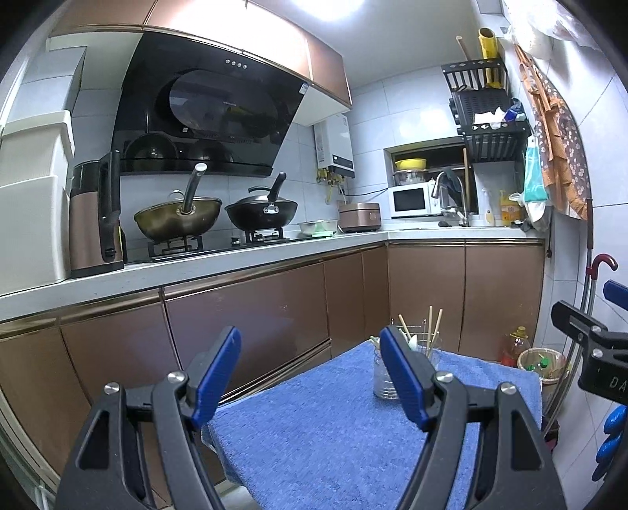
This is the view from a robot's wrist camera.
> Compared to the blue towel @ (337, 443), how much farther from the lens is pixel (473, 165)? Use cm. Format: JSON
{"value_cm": 96.9}
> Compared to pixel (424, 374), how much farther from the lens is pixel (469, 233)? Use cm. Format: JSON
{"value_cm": 92.3}
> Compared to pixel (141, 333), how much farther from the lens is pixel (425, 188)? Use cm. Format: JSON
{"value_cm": 116.0}
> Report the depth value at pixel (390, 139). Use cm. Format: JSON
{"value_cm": 170.5}
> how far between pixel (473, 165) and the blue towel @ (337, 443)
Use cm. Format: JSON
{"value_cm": 179.4}
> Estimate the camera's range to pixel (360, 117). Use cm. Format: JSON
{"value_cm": 182.6}
